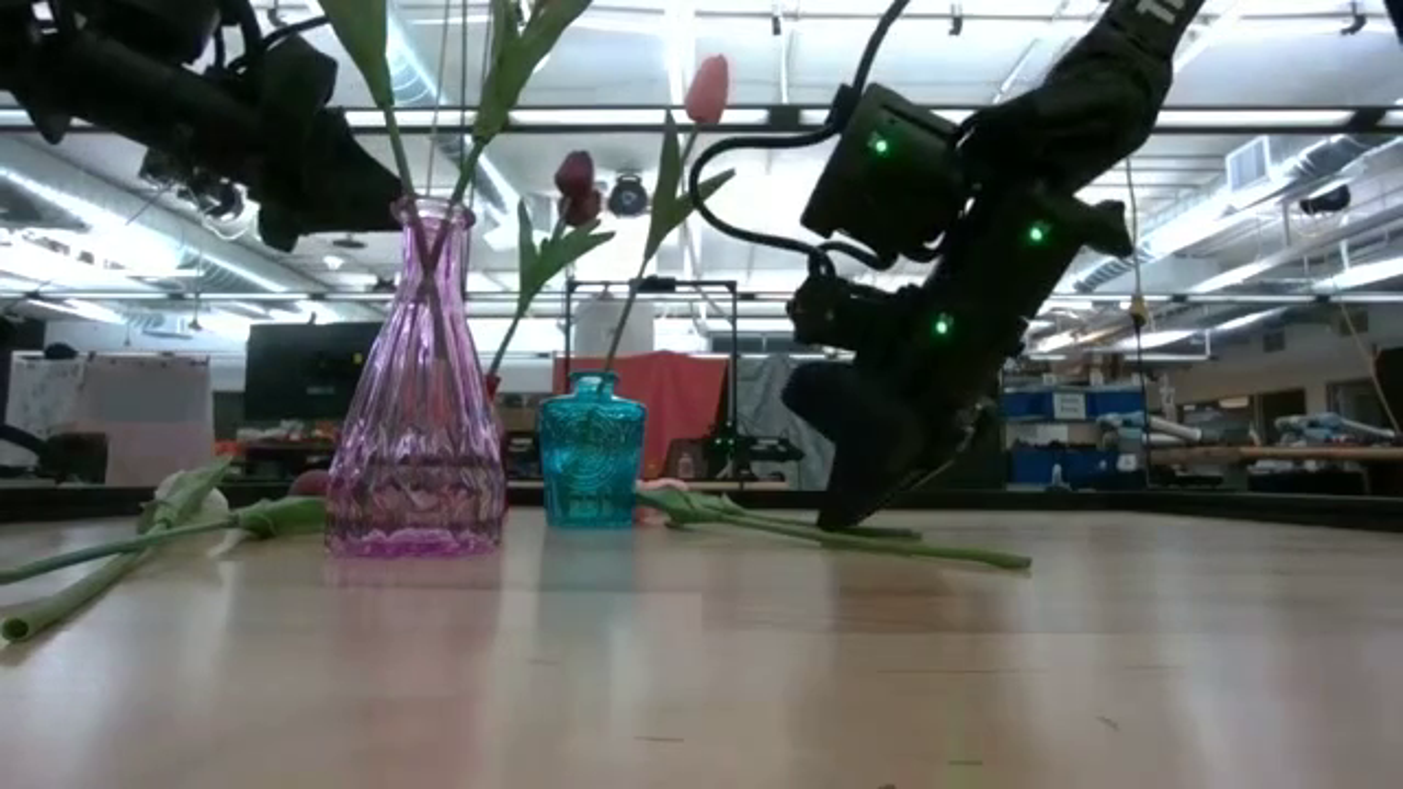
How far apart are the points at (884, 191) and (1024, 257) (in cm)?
7.3
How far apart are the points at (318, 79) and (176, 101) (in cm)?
9.9
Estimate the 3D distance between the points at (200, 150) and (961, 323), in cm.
47.3
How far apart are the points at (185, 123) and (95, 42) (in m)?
0.061
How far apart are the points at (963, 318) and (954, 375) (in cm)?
2.8
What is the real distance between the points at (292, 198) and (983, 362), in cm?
47.9
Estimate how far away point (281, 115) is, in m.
0.408
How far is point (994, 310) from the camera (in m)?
0.345
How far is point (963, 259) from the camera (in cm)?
35.0
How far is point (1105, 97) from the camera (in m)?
0.327
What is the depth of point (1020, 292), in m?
0.342
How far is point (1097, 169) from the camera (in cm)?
34.3
